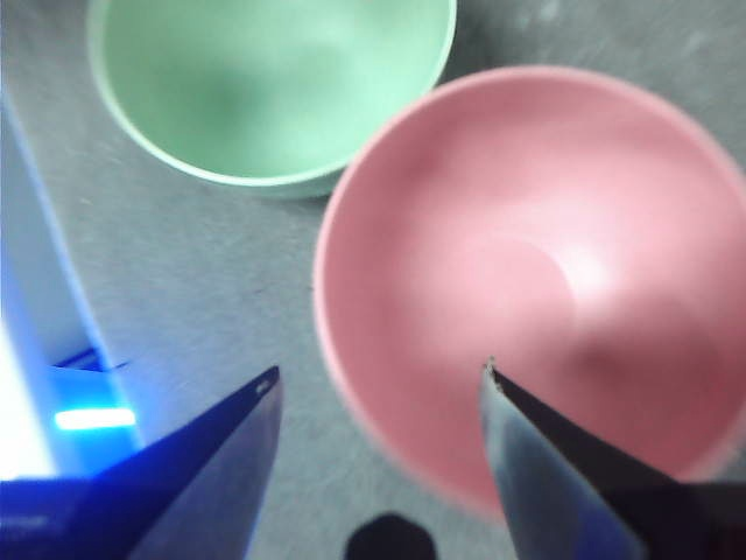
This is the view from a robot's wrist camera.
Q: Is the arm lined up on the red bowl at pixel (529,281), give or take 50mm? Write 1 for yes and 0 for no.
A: 0
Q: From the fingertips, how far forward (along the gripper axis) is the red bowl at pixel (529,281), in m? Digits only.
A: 0.108
